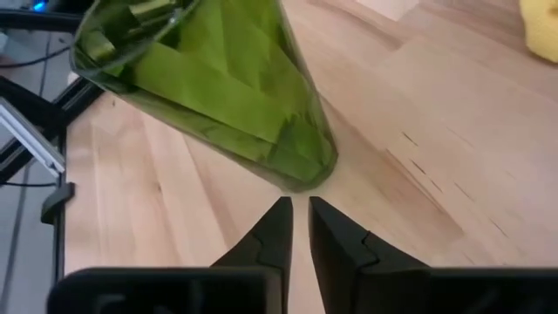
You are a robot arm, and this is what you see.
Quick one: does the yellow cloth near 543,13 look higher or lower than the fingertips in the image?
Higher
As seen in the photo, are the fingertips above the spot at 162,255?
Yes
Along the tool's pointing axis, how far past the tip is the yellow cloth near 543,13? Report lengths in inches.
3.7 in
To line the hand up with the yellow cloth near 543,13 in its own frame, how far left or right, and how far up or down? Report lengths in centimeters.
Right by 14.7 cm and up by 7.7 cm
